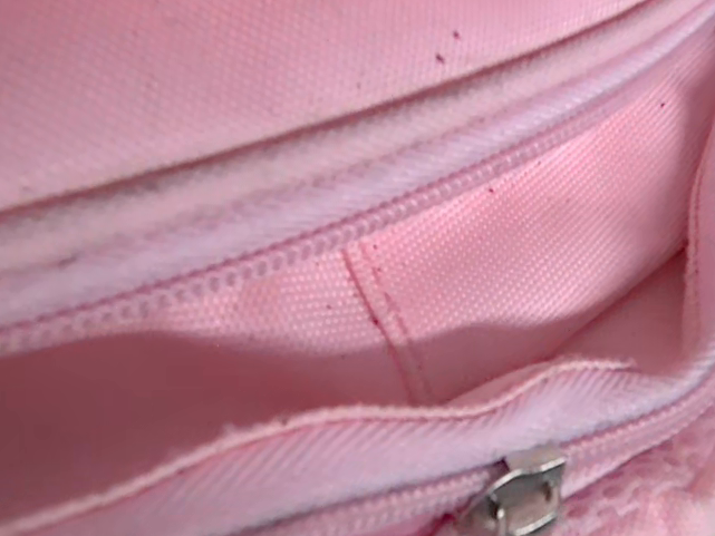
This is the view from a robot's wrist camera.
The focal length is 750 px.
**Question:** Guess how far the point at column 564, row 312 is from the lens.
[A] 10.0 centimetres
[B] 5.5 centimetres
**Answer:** [A]

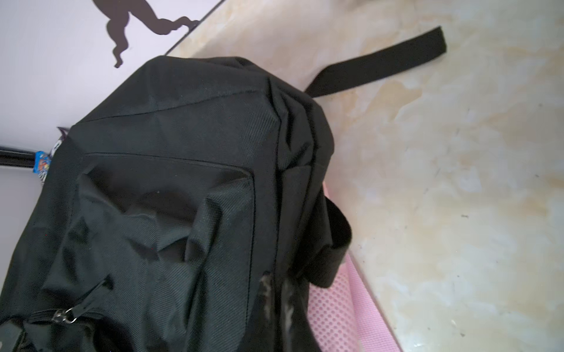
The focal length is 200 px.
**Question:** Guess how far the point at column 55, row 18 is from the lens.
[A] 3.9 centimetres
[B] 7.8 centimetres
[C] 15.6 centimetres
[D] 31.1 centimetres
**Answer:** [D]

